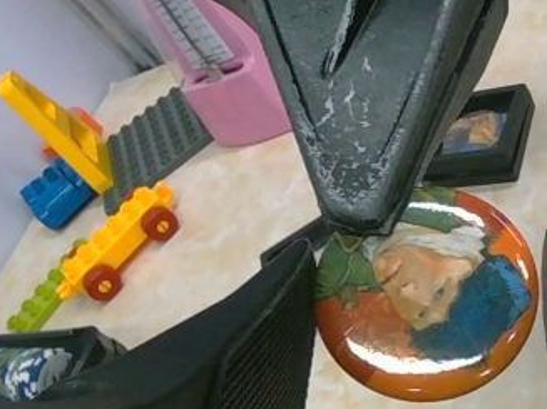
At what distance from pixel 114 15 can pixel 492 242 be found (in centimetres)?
86.9

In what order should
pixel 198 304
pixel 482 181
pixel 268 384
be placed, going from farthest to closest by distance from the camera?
1. pixel 198 304
2. pixel 482 181
3. pixel 268 384

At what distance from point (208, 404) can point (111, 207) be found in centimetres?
64.5

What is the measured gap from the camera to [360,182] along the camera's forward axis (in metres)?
0.14

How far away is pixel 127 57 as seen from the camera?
970 millimetres

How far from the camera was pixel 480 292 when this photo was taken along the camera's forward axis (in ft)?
0.43

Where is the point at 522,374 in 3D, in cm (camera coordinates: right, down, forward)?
(12.7, 8.8, 35.8)

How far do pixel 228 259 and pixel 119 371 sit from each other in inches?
19.03

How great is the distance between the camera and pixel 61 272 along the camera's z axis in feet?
2.23

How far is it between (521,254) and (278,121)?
506mm

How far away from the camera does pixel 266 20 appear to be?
16.6 centimetres

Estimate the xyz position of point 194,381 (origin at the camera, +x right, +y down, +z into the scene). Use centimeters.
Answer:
(-0.8, 1.9, 8.3)

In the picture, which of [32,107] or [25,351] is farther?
[32,107]

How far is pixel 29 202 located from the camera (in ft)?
2.61

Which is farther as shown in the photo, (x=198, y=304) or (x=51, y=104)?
(x=51, y=104)

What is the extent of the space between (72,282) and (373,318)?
1.734 feet

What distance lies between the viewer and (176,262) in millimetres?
611

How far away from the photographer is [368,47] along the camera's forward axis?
15.7cm

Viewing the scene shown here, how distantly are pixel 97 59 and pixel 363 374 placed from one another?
86.1 centimetres

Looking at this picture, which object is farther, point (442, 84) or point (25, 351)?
point (25, 351)

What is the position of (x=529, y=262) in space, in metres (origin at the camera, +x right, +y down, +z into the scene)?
(0.048, 0.011, 0.131)

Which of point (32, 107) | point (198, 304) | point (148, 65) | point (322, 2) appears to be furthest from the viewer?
point (148, 65)

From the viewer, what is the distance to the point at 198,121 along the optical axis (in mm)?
726
